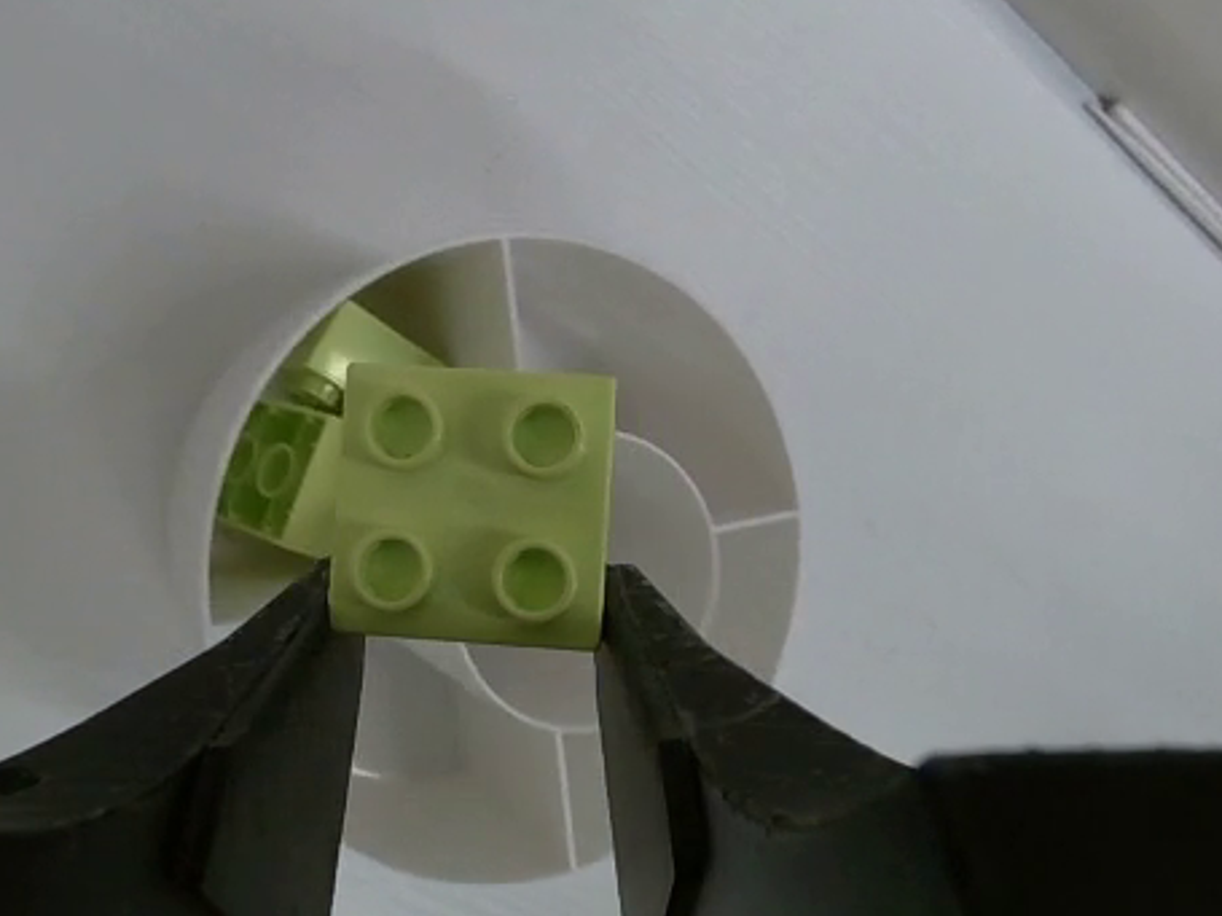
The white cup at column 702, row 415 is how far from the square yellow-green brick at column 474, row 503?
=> approximately 5.6 inches
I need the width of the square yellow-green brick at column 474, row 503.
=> approximately 1.3 inches
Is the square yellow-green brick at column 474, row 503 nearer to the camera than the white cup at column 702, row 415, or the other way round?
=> the square yellow-green brick
